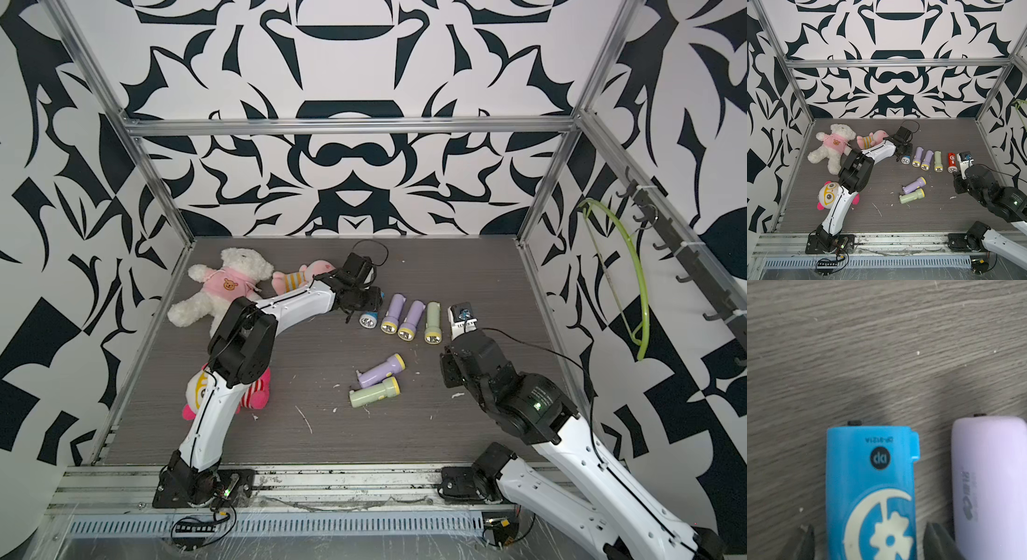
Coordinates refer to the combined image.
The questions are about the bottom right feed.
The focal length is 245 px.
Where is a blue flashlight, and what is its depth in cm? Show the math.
Position in the image: (870, 486)
Opposite edges: (826, 524), (916, 524)
Size in the image = 916 - 826 = 90 px
Actual size: about 3.0 cm
Depth = focal length * actual size / size in the image = 245 * 3.0 / 90 = 8.2 cm
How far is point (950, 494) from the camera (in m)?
0.134
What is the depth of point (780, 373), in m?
0.112
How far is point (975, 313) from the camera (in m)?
0.149
